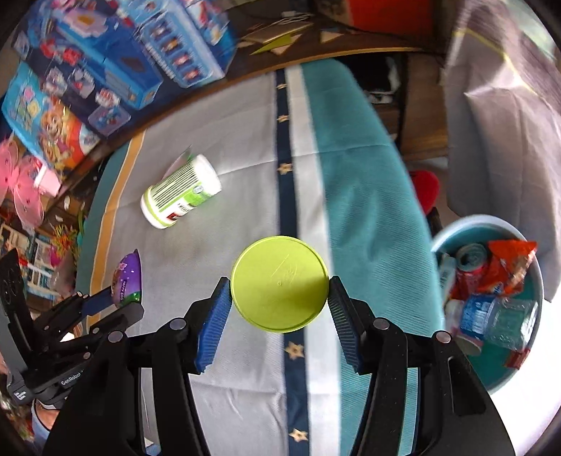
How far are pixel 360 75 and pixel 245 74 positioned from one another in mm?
278

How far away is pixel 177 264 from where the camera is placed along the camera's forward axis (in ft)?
0.776

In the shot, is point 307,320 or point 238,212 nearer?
point 307,320

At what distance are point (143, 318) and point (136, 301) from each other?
0.101 metres

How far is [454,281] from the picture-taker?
0.255m

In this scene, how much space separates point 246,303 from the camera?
4.49 inches

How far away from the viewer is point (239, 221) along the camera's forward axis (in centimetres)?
23.1

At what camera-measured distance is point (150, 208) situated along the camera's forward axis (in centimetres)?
21.9

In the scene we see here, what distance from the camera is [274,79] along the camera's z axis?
1.049ft

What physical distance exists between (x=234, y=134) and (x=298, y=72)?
0.168 m

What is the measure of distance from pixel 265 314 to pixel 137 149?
1.525 feet

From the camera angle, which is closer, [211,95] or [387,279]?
[387,279]

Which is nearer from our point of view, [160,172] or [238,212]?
[238,212]

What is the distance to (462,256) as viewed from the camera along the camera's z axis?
0.799 feet

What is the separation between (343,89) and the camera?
26.4 centimetres

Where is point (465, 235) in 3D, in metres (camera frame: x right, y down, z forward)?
(0.252, 0.011, 0.222)

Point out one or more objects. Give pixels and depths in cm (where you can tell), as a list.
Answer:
- green lid (279, 283): 11.7 cm
- trash bin (473, 225)

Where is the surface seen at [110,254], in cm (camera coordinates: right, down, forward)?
(-28.8, 4.5, 29.2)
